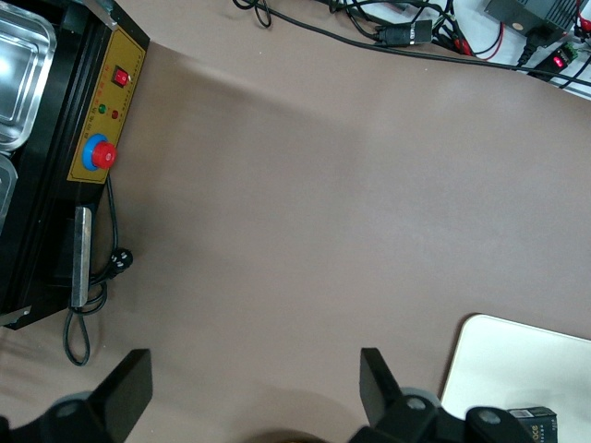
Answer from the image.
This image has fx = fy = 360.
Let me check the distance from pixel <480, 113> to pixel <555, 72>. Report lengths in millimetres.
Roughly 136 mm
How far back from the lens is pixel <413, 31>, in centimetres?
Roughly 55.1 cm
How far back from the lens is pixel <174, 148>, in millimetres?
Roughly 574 mm
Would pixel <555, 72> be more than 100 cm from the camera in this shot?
No
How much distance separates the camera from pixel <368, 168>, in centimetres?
Roughly 58.5 cm
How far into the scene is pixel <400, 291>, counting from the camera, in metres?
Roughly 0.601 m
